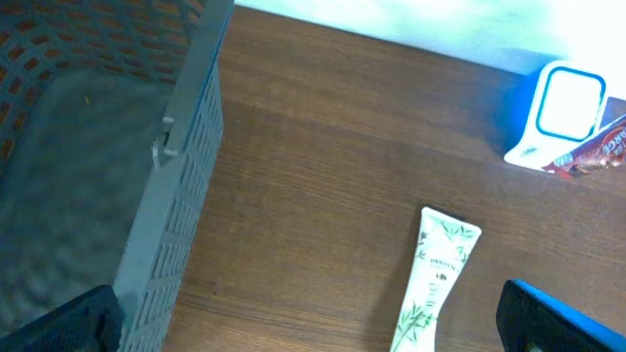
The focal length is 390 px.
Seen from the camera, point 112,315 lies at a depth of 0.09 meters.
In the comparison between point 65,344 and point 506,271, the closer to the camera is point 65,344.
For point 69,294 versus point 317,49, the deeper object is point 317,49.
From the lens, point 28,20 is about 0.39 meters away.
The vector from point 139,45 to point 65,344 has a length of 0.41 meters.
